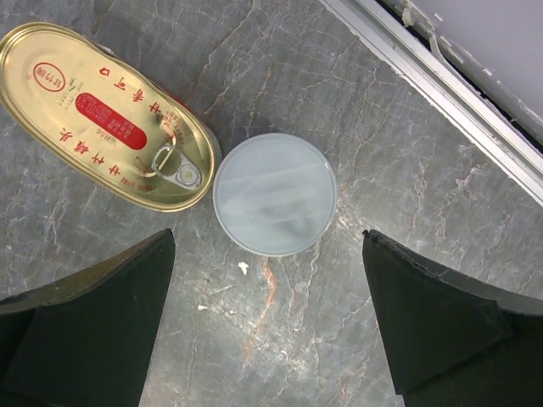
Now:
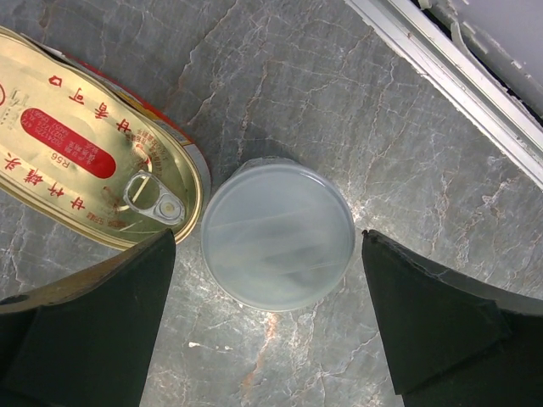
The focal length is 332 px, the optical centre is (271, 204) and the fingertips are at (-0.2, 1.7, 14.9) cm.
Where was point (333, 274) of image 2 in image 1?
[319, 224]
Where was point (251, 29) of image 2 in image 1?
[259, 37]
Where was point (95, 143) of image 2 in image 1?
[131, 121]
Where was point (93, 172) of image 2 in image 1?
[128, 144]
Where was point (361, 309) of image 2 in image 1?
[350, 279]
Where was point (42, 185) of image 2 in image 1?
[88, 154]
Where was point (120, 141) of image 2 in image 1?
[152, 119]
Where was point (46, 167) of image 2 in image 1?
[91, 140]
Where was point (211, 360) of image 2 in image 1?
[217, 323]
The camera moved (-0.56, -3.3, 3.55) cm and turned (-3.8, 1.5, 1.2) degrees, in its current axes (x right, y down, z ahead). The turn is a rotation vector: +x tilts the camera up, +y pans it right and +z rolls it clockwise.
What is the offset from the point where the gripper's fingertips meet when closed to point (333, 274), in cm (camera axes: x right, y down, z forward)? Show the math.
Match in image 1: (319, 224)
Lens distortion: small
Corrected for the turn = (319, 224) rotated by (3.8, -1.5, -1.2) degrees = (310, 201)
Disparity in y = 201 - 274 = -73 px
Pixels from centre = 201 - 204 = -3 px
Depth = (focal length * move down - pixels from centre * move ahead) / disparity = (332 * (-3.3) - (-3) * 3.55) / (-73) = (-1095.6 - (-10.65)) / (-73) = -1084.95 / (-73) = 14.9 cm
Right of the camera = (x - centre x) * depth / focal length = (333 - 271) * 14.9 / 332 = 2.8 cm
Down from the camera = (y - centre y) * depth / focal length = (274 - 204) * 14.9 / 332 = 3.1 cm
Offset = (right, down, depth) - fingertips = (2.8, 3.1, 14.9) - (-0.2, 1.7, 14.9) = (3.0, 1.4, 0.0) cm
Would closing now pinch that exact spot? maybe
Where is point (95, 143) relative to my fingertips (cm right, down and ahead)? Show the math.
Match in image 1: (131, 121)
Lens distortion: small
Corrected for the turn = (131, 121) rotated by (3.8, -1.5, -1.2) degrees = (116, 99)
Disparity in y = 99 - 143 = -44 px
Pixels from centre = 99 - 204 = -105 px
Depth = (focal length * move down - pixels from centre * move ahead) / disparity = (332 * (-3.3) - (-105) * 3.55) / (-44) = (-1095.6 - (-372.75)) / (-44) = -722.85 / (-44) = 16.4 cm
Right of the camera = (x - centre x) * depth / focal length = (95 - 271) * 16.4 / 332 = -8.7 cm
Down from the camera = (y - centre y) * depth / focal length = (143 - 204) * 16.4 / 332 = -3.0 cm
Offset = (right, down, depth) - fingertips = (-8.7, -3.0, 16.4) - (-0.2, 1.7, 14.9) = (-8.5, -4.7, 1.5) cm
Would closing now pinch that exact spot? no
